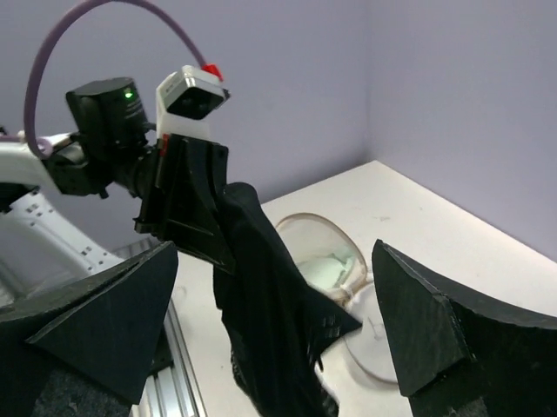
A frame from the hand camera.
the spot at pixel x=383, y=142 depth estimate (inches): 40.6
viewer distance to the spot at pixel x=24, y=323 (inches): 2.5
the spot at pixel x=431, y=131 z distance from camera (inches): 33.3
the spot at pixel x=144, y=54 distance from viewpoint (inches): 27.4
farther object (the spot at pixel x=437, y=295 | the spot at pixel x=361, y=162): spot at pixel x=361, y=162
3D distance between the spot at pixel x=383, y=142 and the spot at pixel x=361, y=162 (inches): 4.5
